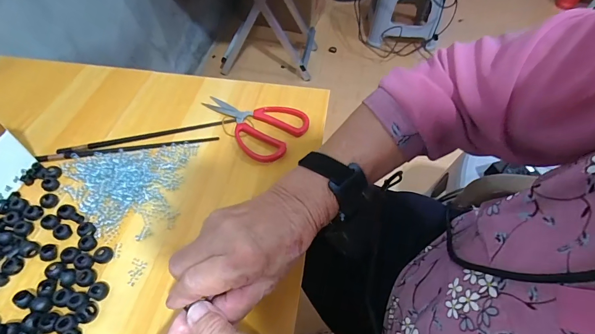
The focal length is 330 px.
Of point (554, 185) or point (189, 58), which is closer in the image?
point (554, 185)

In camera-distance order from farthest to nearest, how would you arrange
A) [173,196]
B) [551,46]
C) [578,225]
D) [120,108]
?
1. [120,108]
2. [173,196]
3. [551,46]
4. [578,225]

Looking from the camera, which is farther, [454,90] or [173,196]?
[173,196]

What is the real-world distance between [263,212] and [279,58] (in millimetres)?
1350

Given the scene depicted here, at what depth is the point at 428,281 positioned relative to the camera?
355 millimetres

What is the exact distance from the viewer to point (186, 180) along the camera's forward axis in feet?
1.354

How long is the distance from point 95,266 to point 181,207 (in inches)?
4.10

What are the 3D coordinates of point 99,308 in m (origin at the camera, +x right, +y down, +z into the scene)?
(-0.193, 0.138, 0.318)

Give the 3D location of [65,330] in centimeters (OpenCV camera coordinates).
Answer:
(-21.1, 14.9, 29.7)

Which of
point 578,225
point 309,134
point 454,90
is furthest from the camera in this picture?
point 309,134

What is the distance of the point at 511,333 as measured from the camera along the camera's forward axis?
0.757 feet

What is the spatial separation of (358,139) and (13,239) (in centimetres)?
38.4

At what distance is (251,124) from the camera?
479 millimetres

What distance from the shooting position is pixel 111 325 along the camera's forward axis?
310 mm

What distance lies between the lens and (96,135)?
1.621 feet

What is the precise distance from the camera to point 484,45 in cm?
30.0

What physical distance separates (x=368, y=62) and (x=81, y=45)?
1.107m

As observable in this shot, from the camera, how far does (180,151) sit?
0.441 metres

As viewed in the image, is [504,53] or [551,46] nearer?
[551,46]

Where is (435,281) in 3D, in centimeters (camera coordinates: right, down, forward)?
(14.7, 12.2, 34.6)

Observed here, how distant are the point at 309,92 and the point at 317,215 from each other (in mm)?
288

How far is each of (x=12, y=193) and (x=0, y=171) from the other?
0.029 metres

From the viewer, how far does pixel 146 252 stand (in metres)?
0.354
